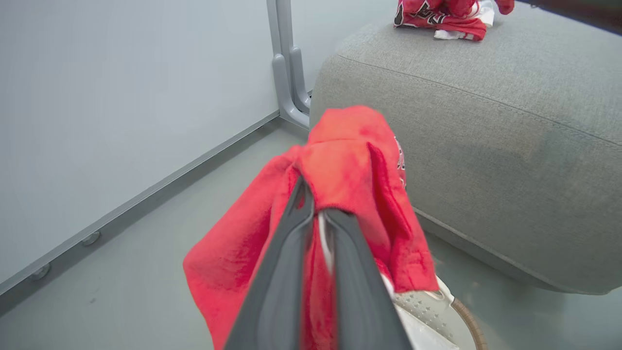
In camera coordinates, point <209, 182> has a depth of 603 mm.
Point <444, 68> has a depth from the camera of 331 mm.
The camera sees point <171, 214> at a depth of 539 mm.
